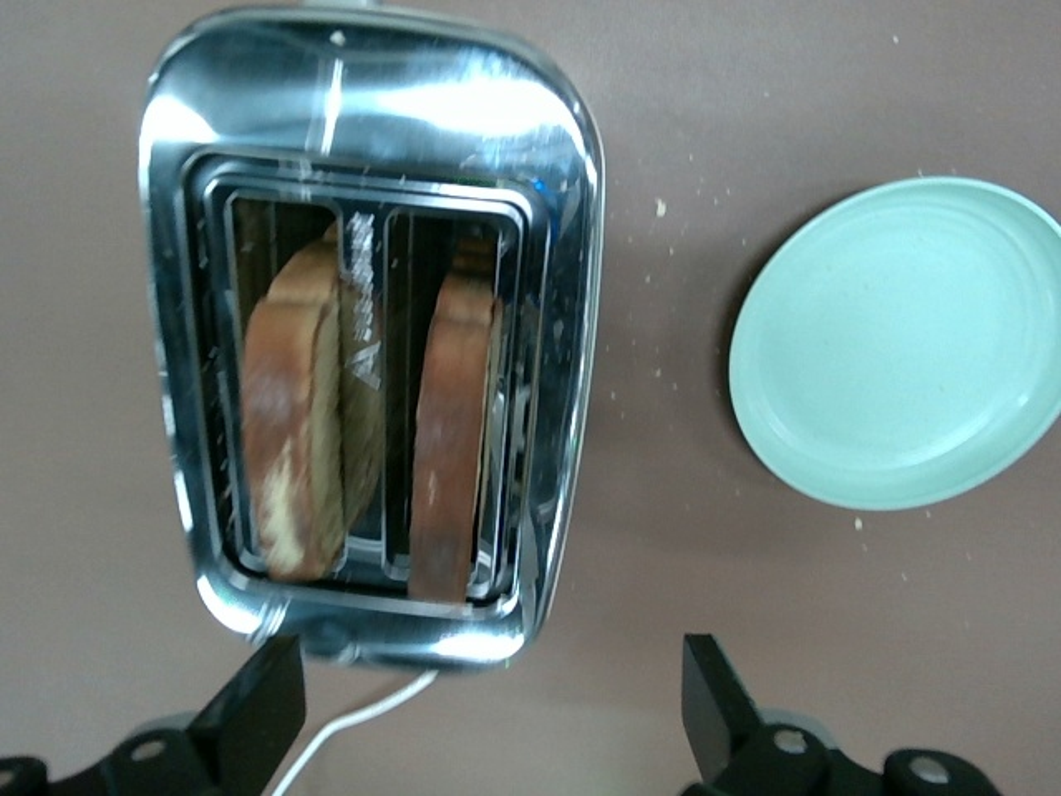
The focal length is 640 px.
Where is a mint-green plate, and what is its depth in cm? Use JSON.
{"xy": [897, 349], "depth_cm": 38.3}
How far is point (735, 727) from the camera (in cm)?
11.3
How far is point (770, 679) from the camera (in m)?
0.49
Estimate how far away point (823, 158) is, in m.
0.35
